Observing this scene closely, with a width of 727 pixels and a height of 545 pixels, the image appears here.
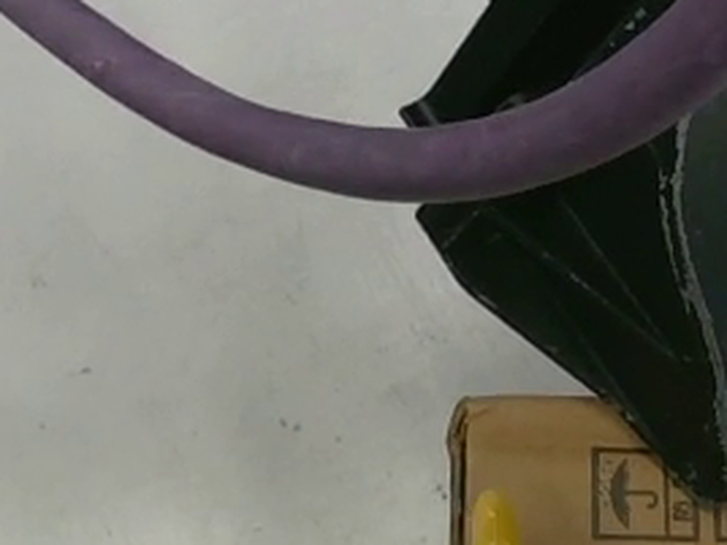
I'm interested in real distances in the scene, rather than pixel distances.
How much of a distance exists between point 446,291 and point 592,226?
11.21 inches

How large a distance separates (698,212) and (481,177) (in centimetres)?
8.3

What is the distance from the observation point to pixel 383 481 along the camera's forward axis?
0.46 m

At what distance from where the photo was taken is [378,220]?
0.49 meters

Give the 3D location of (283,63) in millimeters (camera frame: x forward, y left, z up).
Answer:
(544, 38, 103)

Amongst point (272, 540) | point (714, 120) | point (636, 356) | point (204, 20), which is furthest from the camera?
point (204, 20)

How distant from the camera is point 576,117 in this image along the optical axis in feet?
0.34

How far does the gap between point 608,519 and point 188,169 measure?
1.108 ft

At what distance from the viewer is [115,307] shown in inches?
19.68

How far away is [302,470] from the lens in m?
0.47

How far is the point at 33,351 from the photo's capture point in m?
0.50

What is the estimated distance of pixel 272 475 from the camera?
0.47 meters

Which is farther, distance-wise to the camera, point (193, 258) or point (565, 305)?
point (193, 258)

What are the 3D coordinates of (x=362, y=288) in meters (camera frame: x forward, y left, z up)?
(0.483, 0.000, -0.008)

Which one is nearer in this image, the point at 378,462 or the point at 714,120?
the point at 714,120

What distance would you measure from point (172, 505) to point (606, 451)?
0.966 ft

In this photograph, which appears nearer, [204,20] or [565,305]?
[565,305]

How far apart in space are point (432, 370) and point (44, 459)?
0.18 metres

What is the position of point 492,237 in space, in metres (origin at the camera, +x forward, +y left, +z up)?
(0.210, -0.026, 0.007)

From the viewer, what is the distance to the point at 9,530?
0.48m

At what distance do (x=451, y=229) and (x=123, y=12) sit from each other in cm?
40.1

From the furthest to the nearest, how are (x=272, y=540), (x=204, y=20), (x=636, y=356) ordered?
(x=204, y=20) → (x=272, y=540) → (x=636, y=356)

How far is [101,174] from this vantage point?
0.52 meters
